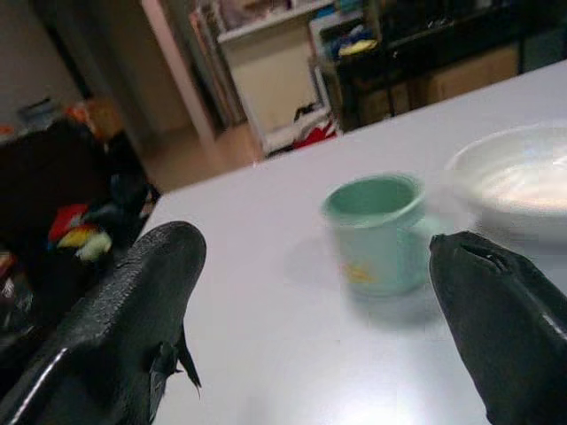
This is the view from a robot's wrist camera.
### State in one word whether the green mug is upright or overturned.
Upright

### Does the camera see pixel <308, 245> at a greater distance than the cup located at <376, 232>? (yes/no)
yes

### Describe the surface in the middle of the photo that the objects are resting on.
The objects are resting on a smooth, white tabletop.

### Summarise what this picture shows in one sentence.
A gripper with two black fingers faces a pale green mug and a white dish on a white table, with a cluttered room blurred in the background.

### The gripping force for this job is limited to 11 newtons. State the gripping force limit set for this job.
The gripping force limit is 11 newtons.

